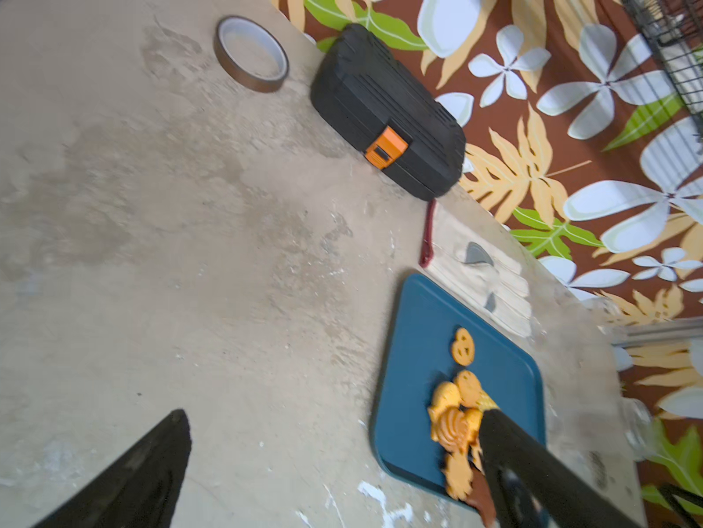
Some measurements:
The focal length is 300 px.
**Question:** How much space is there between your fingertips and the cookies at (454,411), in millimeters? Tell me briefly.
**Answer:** My estimate: 296 mm.

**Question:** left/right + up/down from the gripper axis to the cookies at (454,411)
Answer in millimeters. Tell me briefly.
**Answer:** The gripper should go 135 mm right and 206 mm down.

